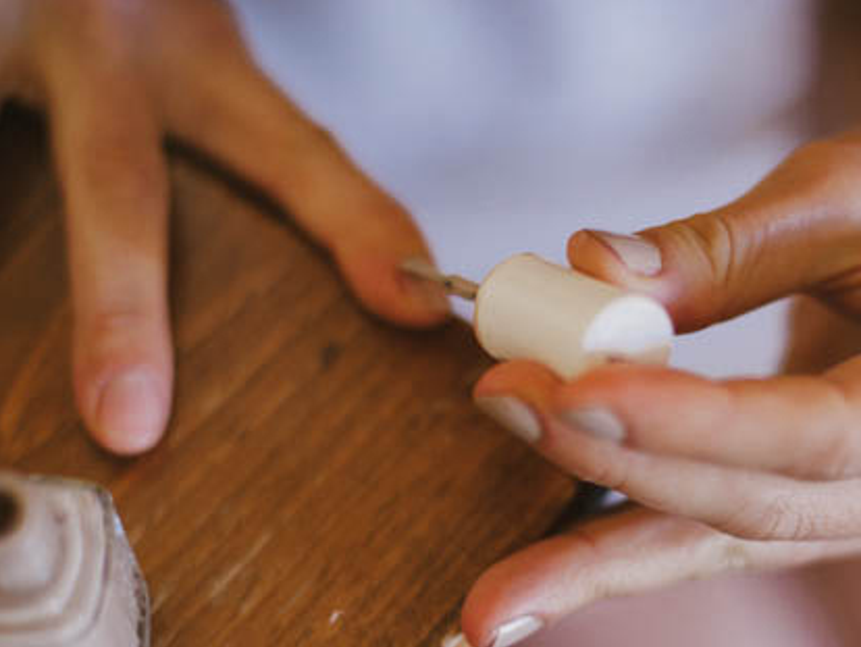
viewer distance to the nail polish brush near (556, 315): 223 mm.
camera-to-nail polish bottle near (38, 598) distance: 207 mm.
the nail polish bottle near (38, 598) distance from the surface at (402, 311): 102 mm.
the surface at (491, 585) depth value: 245 mm.
the surface at (23, 618) or the surface at (402, 311) farther away: The surface at (402, 311).
